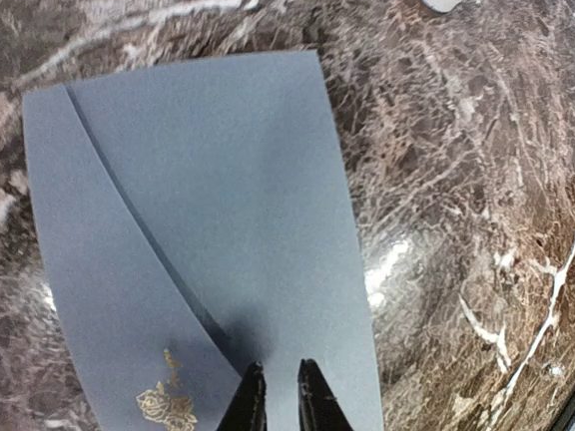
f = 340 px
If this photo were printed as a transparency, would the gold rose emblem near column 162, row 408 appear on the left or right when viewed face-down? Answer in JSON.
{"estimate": "right"}
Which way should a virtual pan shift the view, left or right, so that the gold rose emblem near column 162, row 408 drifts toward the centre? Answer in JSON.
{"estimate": "left"}
